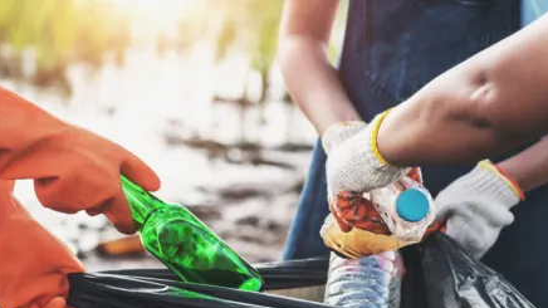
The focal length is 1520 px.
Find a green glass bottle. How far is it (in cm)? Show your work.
Pixel: (186, 243)
Opposite edges: (121, 182), (255, 291)
Size in pixels = sqrt((255 - 121)^2 + (291 - 182)^2) = 173 px
Actual size: about 19.4 cm
Depth = focal length * actual size / size in pixels = 1520 * 19.4 / 173 = 170.5 cm
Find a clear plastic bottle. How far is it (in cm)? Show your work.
Pixel: (363, 245)
Opposite edges: (342, 307), (417, 182)
Size in pixels = sqrt((417 - 342)^2 + (307 - 182)^2) = 146 px
Actual size: about 17.0 cm
Depth = focal length * actual size / size in pixels = 1520 * 17.0 / 146 = 177.0 cm
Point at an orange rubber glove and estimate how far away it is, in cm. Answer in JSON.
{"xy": [11, 249], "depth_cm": 165.6}
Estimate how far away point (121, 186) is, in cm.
162.2
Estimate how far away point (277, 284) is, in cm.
180.7
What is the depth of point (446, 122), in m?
1.517
